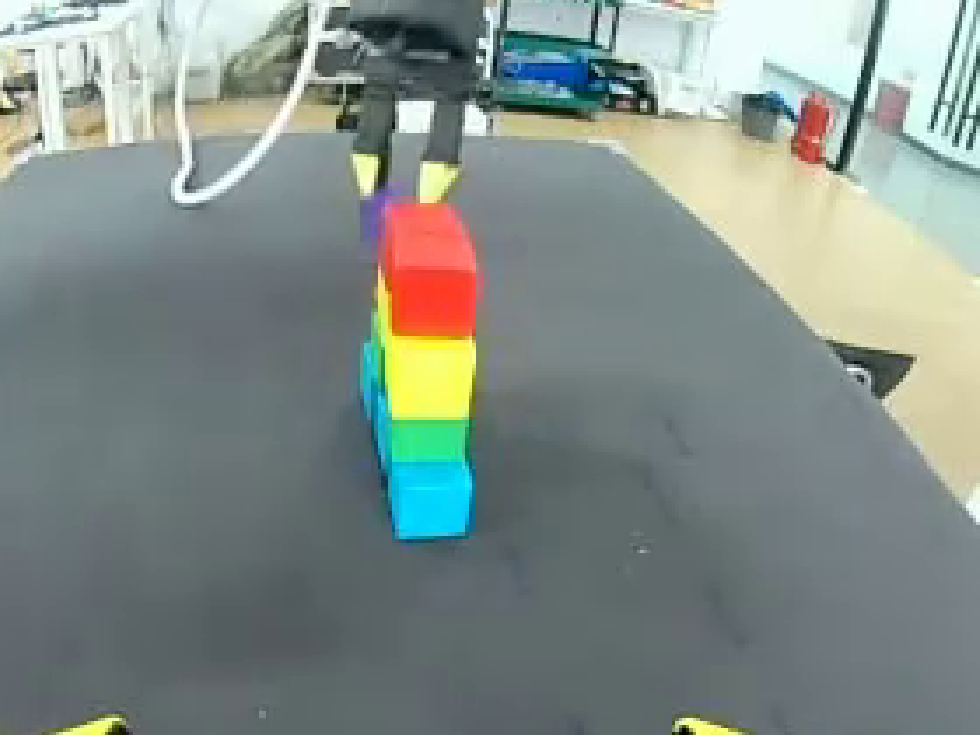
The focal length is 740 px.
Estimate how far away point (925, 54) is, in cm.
292.5
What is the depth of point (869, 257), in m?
2.71
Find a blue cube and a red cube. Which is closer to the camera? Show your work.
Blue cube: at (432, 495), depth ≈ 30.5 cm
Red cube: at (432, 278), depth ≈ 25.8 cm
Depths: 25.8 < 30.5
Closer: red cube
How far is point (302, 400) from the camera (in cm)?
38.4
